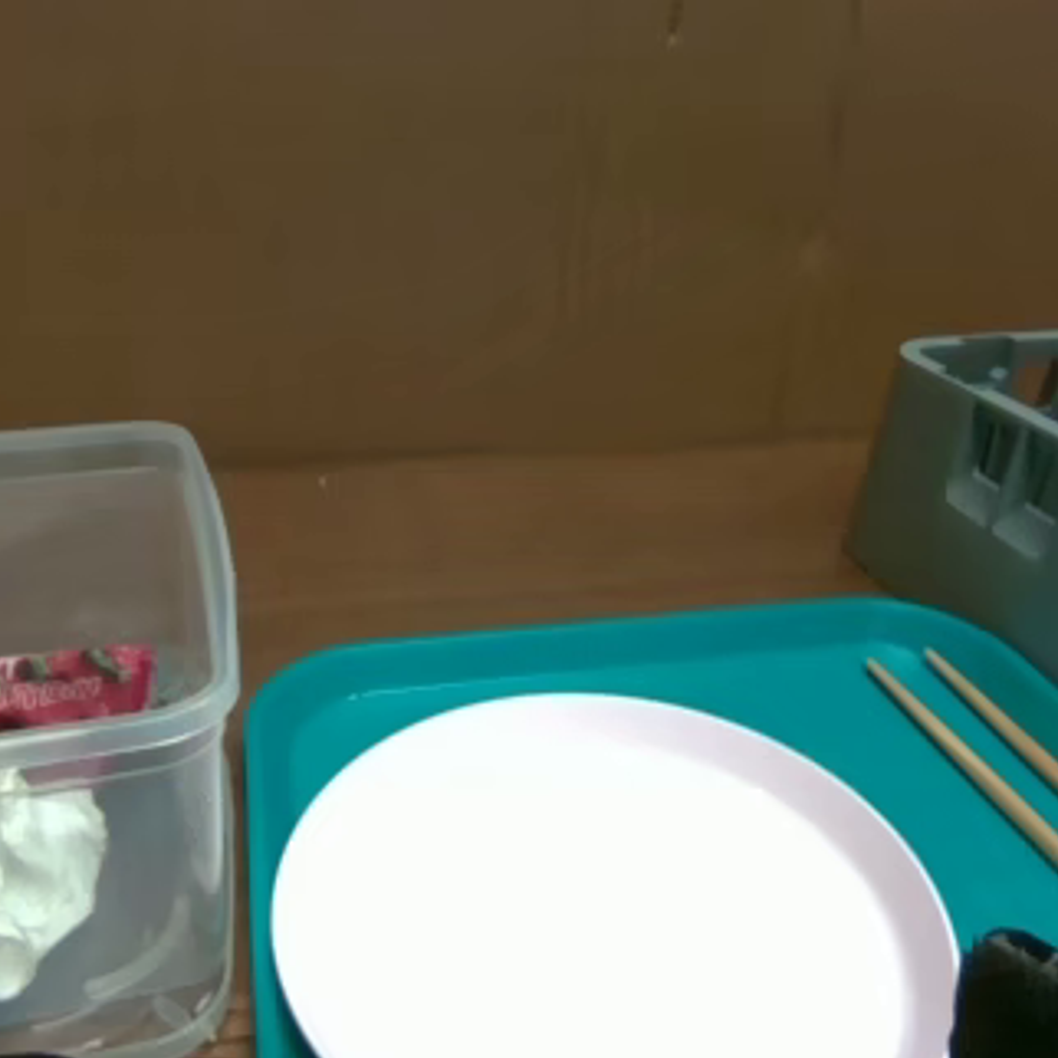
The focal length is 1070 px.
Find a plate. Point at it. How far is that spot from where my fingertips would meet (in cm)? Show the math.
Where the fingertips would meet: pixel (439, 972), depth ≈ 9.5 cm
Plate: pixel (619, 947), depth ≈ 30.2 cm
Forward = object depth − fingertip depth = 30.2 − 9.5 = 20.7 cm
Right of the fingertips ≈ 4.9 cm
Down from the fingertips ≈ 6.6 cm
Total distance = √(forward² + right² + down²) = √(20.7² + 4.9² + 6.6²) = 22.3 cm
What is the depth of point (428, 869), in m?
0.325
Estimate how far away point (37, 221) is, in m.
0.533
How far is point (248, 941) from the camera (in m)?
0.312
